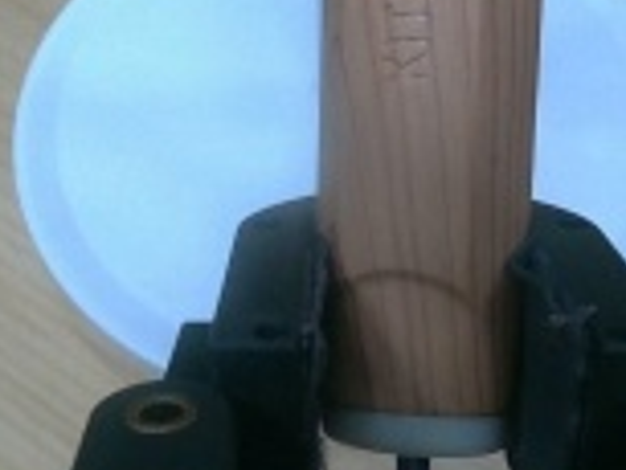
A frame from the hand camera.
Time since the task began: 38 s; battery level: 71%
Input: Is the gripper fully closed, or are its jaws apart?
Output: Jaws apart, around an object
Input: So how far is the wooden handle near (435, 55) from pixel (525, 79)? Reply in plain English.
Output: The distance of the wooden handle near (435, 55) from pixel (525, 79) is about 1.1 cm.
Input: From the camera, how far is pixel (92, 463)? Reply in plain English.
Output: The distance from the camera to pixel (92, 463) is 6.5 cm.
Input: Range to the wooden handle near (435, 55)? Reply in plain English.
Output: The estimated depth of the wooden handle near (435, 55) from the camera is 8.9 cm.
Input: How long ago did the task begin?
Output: The task began 38 seconds ago.
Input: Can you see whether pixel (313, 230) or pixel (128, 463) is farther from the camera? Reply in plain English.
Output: Checking pixel (313, 230) against pixel (128, 463), the farther from the camera turns out to be pixel (313, 230).
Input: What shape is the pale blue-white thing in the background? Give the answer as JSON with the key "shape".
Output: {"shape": "round"}
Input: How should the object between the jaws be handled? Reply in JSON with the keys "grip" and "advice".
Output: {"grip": "firm but gentle", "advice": "Hold it evenly from both sides and keep it steady so it doesn't slip or get scratched."}
